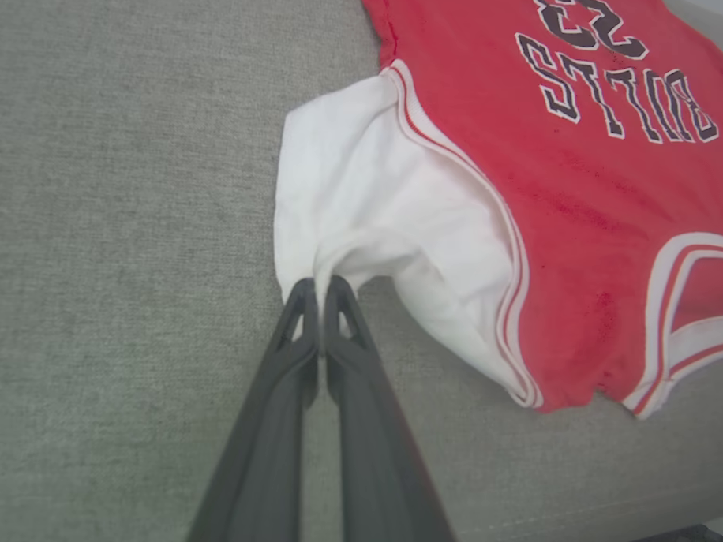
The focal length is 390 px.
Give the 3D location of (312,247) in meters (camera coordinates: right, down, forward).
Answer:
(-0.019, -0.009, 0.147)

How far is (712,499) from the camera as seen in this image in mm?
179

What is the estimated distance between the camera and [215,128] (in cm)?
15.9

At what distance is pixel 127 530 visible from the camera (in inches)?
4.53

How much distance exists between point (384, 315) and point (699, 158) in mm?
249

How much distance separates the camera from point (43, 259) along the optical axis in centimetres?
12.6

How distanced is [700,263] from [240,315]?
0.770ft

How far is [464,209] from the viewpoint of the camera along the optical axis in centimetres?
16.9

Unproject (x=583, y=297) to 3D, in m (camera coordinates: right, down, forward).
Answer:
(0.101, 0.012, 0.181)

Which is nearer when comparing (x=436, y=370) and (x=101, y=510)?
(x=101, y=510)

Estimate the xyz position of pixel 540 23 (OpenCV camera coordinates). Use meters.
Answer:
(0.124, -0.172, 0.265)

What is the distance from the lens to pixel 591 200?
0.673 ft

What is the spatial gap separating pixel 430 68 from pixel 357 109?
0.201 feet

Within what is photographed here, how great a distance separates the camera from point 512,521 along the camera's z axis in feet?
0.484

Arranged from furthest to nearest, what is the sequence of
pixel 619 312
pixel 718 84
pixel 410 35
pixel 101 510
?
pixel 718 84 → pixel 410 35 → pixel 619 312 → pixel 101 510

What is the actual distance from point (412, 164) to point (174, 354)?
12.4 cm

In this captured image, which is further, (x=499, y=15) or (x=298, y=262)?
(x=499, y=15)

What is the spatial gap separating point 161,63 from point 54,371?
0.134 m

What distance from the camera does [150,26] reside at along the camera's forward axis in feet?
0.558

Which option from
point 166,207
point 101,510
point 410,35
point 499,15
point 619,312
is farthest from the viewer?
point 499,15

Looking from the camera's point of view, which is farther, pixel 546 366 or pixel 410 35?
pixel 410 35

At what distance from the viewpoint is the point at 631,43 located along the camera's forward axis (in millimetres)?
294

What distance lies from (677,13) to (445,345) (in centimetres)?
46.8
